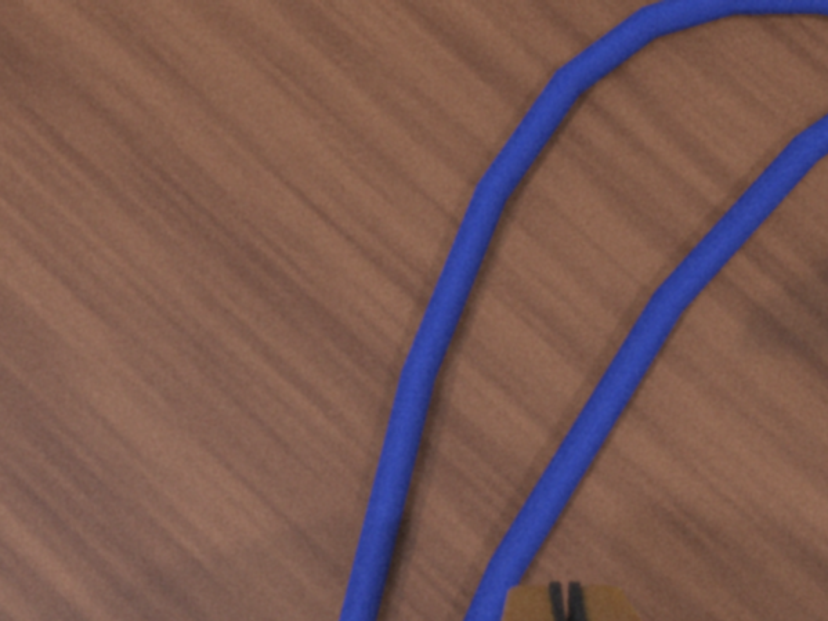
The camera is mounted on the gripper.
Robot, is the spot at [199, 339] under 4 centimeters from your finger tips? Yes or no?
no

